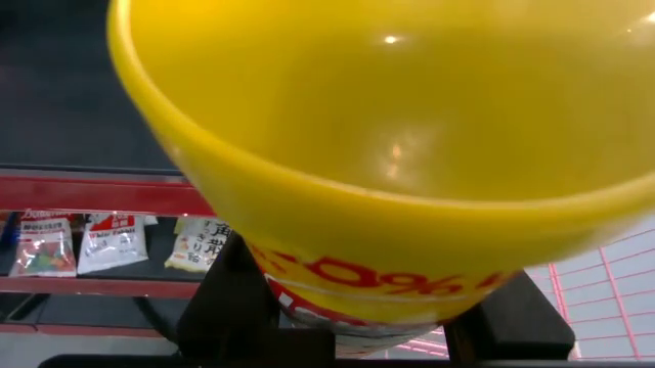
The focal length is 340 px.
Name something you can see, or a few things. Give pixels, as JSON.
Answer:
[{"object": "yellow lid", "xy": [389, 153]}]

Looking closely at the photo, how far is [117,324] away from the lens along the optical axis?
1.017 m

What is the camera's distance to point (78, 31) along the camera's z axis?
41.7 cm

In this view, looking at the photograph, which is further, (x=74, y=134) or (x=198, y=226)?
(x=198, y=226)

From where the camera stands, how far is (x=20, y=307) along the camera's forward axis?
0.995m

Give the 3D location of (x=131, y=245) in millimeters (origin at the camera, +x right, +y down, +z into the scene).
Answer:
(-396, 125, 687)

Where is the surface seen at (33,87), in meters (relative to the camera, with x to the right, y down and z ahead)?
(-0.317, -0.107, 0.363)

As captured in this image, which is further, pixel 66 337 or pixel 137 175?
pixel 66 337

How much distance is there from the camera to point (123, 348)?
3.485 feet

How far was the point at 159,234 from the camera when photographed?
0.718 metres

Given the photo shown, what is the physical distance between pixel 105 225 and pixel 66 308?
1.860 feet

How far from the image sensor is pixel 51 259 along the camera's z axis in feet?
2.233

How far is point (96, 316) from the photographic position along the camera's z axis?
1.024 m

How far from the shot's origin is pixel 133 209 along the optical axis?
32.4 cm

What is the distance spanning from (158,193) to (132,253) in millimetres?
463

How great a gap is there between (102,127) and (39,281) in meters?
0.562

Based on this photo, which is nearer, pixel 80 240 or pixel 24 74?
pixel 24 74
